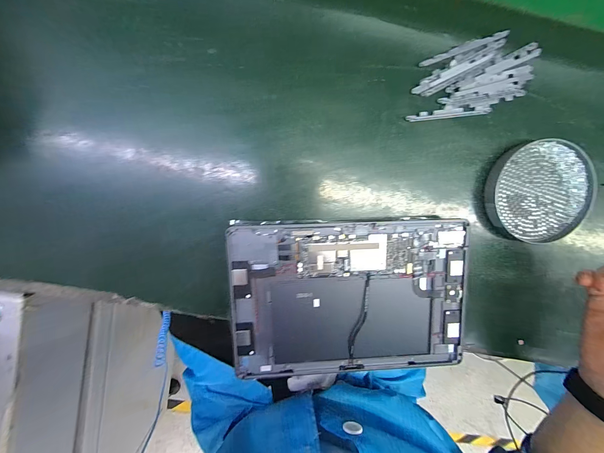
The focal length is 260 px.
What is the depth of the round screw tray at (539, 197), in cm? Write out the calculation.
Endpoints: (483, 192), (596, 192)
Actual size ≈ 13.1 cm
Size in the image = 596 − 483 = 113 px
Distance = focal length × actual size ÷ size in the image = 260 × 13.1 ÷ 113 = 30.1 cm
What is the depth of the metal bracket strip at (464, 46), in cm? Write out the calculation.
Endpoints: (419, 67), (509, 30)
Actual size ≈ 10.2 cm
Size in the image = √((509 − 419)² + (67 − 30)²) = 97 px
Distance = focal length × actual size ÷ size in the image = 260 × 10.2 ÷ 97 = 27.3 cm
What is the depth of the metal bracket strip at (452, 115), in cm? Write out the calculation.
Endpoints: (404, 118), (492, 109)
Actual size ≈ 9.7 cm
Size in the image = √((492 − 404)² + (118 − 109)²) = 88 px
Distance = focal length × actual size ÷ size in the image = 260 × 9.7 ÷ 88 = 28.7 cm
